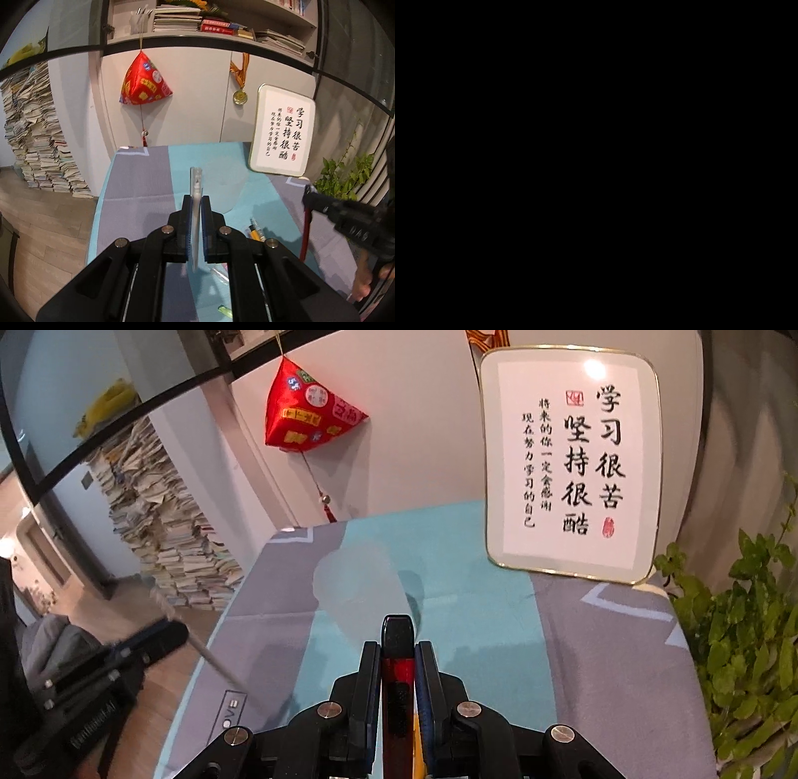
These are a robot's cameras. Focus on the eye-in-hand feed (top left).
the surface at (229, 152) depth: 46.4 cm
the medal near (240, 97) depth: 59.4 cm
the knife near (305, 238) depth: 13.9 cm
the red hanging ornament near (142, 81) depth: 38.8 cm
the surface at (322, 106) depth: 63.1 cm
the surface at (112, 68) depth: 43.7 cm
